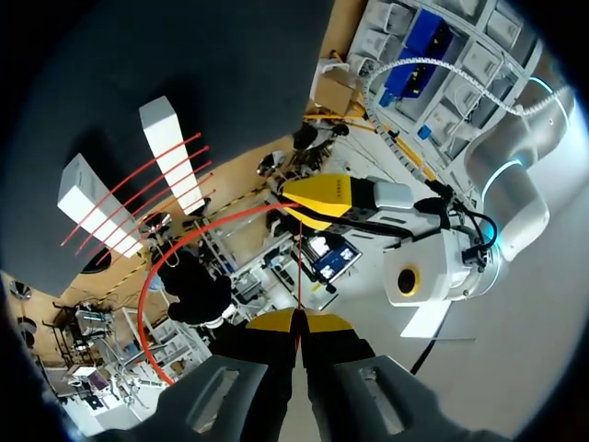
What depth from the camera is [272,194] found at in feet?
7.58

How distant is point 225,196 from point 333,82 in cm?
154.8

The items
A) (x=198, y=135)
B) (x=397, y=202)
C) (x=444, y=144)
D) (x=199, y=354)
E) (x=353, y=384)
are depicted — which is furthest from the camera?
(x=199, y=354)

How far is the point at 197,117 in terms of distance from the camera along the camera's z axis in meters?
0.36

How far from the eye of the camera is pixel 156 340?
2050 mm

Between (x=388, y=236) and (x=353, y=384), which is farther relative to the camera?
(x=388, y=236)

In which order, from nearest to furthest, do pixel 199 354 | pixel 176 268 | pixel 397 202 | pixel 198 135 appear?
pixel 397 202 → pixel 198 135 → pixel 176 268 → pixel 199 354

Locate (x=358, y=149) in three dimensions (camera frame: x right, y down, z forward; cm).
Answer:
(79.7, -103.0, 241.2)

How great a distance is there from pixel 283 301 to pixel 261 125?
5.82 meters

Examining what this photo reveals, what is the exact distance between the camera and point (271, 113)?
51.3 centimetres

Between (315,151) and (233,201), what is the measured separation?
1258 millimetres

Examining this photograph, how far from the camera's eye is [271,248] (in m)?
1.93

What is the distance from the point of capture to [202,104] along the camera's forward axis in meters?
0.34

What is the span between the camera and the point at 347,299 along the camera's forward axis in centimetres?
568.9

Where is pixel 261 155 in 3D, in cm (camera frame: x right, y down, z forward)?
(-38.9, -72.0, 187.2)

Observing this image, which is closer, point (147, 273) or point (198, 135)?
point (198, 135)

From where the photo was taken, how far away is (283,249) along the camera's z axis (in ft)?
6.70

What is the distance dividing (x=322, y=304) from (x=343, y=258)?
3.92 meters

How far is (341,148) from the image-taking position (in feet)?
8.62

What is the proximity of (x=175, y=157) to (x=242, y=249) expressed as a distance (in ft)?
11.64

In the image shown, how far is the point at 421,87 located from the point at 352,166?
1605mm

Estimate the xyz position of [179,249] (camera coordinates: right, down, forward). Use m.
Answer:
(-0.958, 0.189, 1.332)

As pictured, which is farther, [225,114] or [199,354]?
[199,354]
